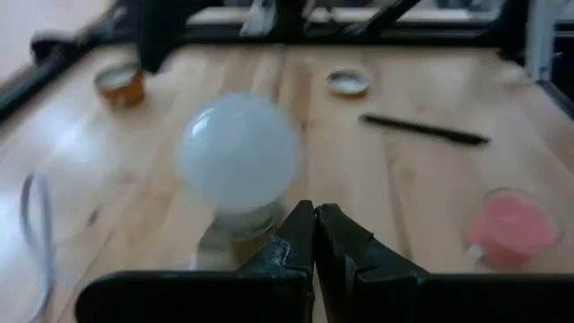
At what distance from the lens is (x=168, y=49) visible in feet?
0.48

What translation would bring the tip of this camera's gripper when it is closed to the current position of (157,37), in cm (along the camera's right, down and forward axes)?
(-7.5, -8.1, 3.2)

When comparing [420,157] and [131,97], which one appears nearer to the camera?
[420,157]

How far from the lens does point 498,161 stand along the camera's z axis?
0.31m

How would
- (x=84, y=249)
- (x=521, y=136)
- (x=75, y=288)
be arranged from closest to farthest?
(x=75, y=288) < (x=84, y=249) < (x=521, y=136)

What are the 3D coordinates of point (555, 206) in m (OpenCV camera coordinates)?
(0.246, 0.039, 0.265)

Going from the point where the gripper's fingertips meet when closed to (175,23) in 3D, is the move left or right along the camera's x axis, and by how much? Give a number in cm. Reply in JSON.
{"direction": "left", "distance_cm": 6.8}

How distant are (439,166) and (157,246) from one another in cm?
28.5

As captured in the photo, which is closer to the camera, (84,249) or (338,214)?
(338,214)

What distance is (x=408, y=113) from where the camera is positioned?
367mm

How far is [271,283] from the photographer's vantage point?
0.113 ft

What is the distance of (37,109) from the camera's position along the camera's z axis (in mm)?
396

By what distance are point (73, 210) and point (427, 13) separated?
25.62 inches

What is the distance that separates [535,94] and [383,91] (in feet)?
0.67

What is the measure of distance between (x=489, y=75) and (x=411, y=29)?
0.15 m

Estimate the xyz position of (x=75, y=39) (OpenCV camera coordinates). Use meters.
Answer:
(-0.372, -0.219, 0.501)

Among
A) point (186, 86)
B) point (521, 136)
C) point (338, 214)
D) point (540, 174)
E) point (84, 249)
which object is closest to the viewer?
point (338, 214)

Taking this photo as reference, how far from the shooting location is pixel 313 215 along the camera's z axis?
0.294 feet

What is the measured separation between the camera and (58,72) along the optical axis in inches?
18.13

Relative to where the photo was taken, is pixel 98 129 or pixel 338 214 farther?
pixel 98 129

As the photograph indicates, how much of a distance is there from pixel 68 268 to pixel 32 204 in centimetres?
9.8

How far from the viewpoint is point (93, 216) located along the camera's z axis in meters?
0.27

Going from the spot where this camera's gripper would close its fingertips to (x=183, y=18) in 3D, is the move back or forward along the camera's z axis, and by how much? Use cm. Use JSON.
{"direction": "forward", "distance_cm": 3.8}

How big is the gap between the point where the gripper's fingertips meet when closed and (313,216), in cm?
2.0

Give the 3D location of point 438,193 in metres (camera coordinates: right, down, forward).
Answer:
(0.144, 0.028, 0.280)

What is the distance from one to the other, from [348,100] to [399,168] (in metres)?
0.13

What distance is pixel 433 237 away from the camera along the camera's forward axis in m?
0.25
